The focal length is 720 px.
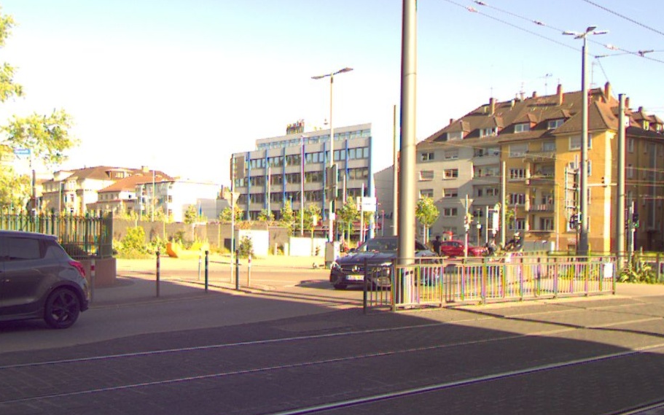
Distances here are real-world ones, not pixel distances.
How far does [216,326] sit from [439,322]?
12.1ft

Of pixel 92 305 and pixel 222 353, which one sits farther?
pixel 92 305

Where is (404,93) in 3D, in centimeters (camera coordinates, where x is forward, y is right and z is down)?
(1437, 132, -209)

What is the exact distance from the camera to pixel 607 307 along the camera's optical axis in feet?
49.3

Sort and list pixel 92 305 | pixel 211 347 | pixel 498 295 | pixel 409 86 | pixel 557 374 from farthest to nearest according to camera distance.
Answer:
pixel 498 295, pixel 409 86, pixel 92 305, pixel 211 347, pixel 557 374

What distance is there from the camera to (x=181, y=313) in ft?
39.6

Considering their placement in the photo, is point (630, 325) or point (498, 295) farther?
point (498, 295)

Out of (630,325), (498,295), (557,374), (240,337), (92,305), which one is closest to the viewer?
(557,374)

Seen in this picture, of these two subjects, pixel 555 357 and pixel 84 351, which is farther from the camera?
pixel 555 357

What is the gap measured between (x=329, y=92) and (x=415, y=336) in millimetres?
25505

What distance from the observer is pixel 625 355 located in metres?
8.93

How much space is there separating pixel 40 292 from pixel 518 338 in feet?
22.2

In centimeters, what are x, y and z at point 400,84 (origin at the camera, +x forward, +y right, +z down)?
(1433, 123, -226)

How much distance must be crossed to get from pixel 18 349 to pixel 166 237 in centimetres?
3870

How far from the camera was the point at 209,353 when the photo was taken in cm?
791

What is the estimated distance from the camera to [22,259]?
994cm

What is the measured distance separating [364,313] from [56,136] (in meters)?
51.6

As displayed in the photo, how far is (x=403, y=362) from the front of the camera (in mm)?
7829

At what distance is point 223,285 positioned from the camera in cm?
1815

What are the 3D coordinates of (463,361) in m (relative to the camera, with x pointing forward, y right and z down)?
(8.12, 1.38, 1.61)

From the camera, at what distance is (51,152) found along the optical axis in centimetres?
5814

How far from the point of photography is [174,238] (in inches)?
2074

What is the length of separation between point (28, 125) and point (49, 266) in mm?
51664
